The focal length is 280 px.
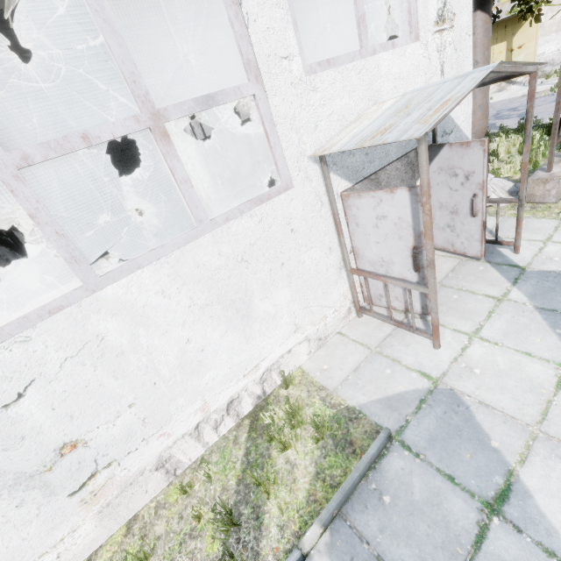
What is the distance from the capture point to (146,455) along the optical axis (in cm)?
347

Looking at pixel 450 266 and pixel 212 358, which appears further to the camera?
pixel 450 266

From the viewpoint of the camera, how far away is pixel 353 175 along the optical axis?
14.7 ft

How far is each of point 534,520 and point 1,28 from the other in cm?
1162

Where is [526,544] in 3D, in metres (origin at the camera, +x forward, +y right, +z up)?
(2.32, 2.04, -2.19)

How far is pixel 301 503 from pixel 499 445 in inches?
86.3

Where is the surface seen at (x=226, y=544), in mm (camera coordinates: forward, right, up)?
(2980, -573, -2808)

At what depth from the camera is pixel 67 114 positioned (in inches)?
543

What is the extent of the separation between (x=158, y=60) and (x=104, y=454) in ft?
45.1

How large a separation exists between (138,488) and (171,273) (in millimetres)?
2761

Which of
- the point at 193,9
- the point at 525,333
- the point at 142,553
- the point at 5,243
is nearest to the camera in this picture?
the point at 142,553

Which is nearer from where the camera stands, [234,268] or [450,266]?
[234,268]

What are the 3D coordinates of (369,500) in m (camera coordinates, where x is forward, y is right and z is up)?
(2.91, 0.92, -2.28)

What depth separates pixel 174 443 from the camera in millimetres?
3662

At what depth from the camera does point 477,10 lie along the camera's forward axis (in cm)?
643

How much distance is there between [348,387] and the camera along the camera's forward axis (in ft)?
13.5

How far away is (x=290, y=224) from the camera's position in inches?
156

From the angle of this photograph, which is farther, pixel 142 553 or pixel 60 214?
pixel 60 214

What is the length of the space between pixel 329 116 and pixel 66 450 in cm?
510

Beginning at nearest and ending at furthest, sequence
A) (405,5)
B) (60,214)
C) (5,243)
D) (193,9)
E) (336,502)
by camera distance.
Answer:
1. (336,502)
2. (405,5)
3. (193,9)
4. (5,243)
5. (60,214)

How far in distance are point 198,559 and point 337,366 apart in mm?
2805

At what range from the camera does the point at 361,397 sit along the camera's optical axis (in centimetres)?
390

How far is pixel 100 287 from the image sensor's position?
280cm
